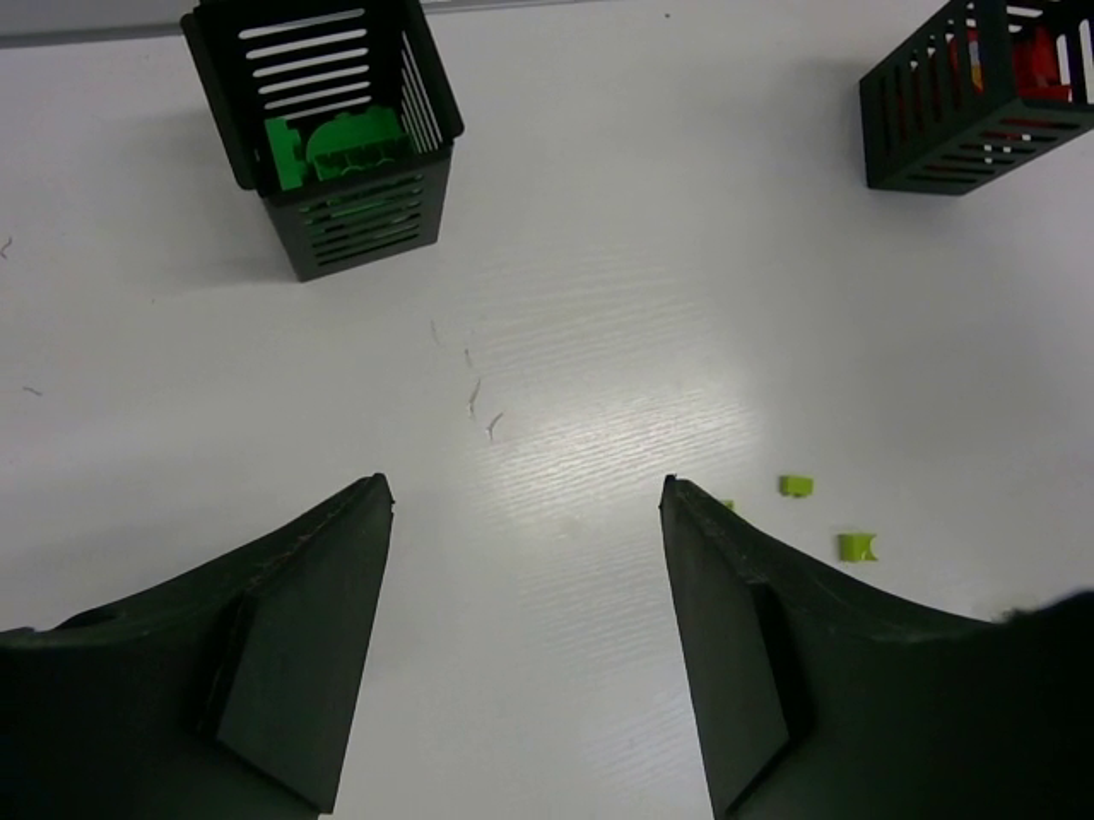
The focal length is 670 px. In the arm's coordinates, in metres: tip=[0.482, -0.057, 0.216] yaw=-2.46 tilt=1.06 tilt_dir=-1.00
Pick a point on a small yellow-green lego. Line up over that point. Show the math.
Small yellow-green lego: at (857, 545)
Where the gripper would land: (458, 516)
Error right in the image ≈ 0.232 m
Error up in the image ≈ -0.018 m
Image right, in the arm's axes = (cos(yaw), sin(yaw)) = (cos(-2.46), sin(-2.46)) = (-0.777, -0.630)
Image up, in the arm's axes = (-sin(yaw), cos(yaw)) = (0.630, -0.777)
Move = error right × image right + error up × image up = 0.232 × (-0.777, -0.630) + (-0.018) × (0.630, -0.777) = (-0.192, -0.132) m
Target = tip + move = (0.482, -0.057) + (-0.192, -0.132) = (0.290, -0.189) m
Distance to move = √((-0.192)² + (-0.132)²) = 0.233 m
Already lined up (within 0.02 m)? 0.233 ≥ 0.02, so no
